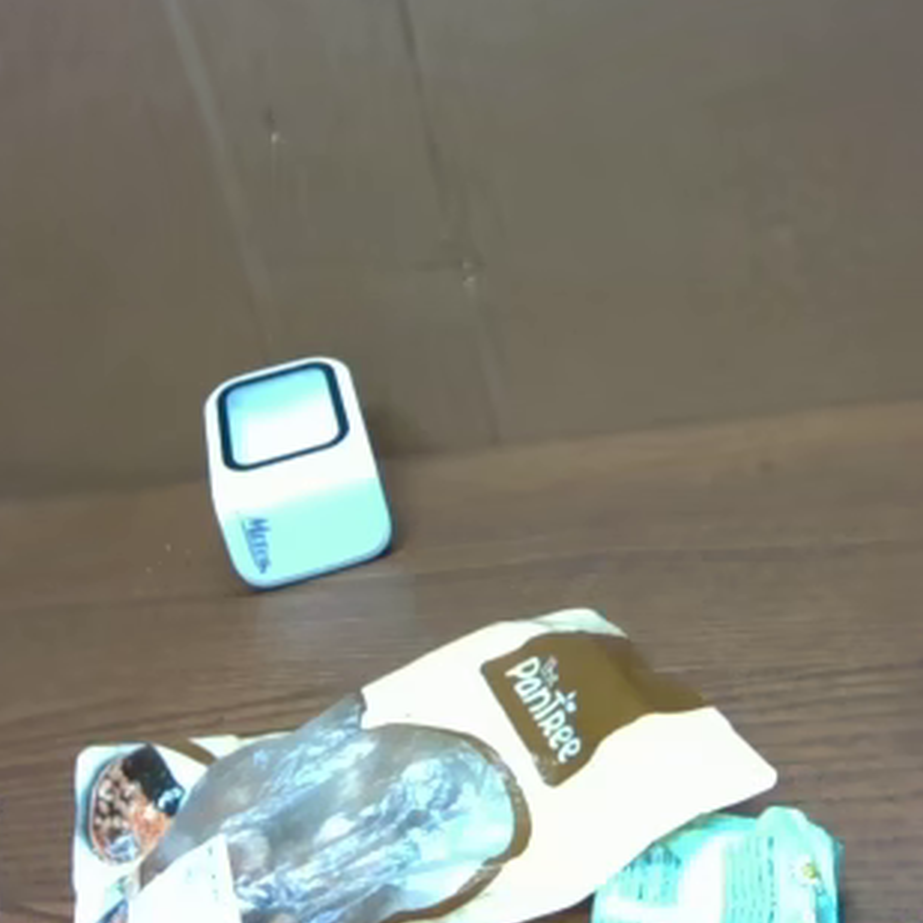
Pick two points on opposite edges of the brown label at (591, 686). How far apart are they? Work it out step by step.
True span ≈ 5.4 cm
Edge pixels: (515, 728), (641, 660)
Apparent span = √((641 − 515)² + (728 − 660)²) = 143 px
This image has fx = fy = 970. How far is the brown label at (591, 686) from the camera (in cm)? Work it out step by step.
Distance from the camera = focal length × true span ÷ apparent span = 970 × 5.4 ÷ 143 = 36.6 cm
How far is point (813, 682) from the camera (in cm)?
37.9
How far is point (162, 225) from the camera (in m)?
0.636
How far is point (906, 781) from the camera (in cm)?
32.7
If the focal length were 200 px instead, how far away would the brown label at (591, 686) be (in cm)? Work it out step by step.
Distance from the camera = focal length × true span ÷ apparent span = 200 × 5.4 ÷ 143 = 7.6 cm
